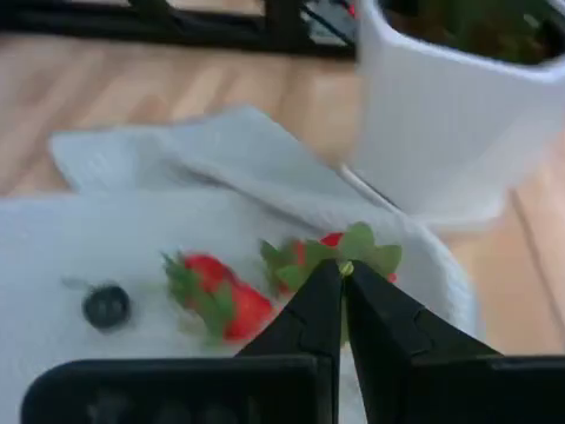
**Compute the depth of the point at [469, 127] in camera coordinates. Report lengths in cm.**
19.3 centimeters

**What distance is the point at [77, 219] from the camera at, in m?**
0.268 meters

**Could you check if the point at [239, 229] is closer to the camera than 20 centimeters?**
no

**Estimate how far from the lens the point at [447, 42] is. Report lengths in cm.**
20.1 centimeters

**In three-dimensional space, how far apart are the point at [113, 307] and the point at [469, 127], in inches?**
8.6 inches

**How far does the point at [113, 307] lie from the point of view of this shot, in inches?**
8.8 inches

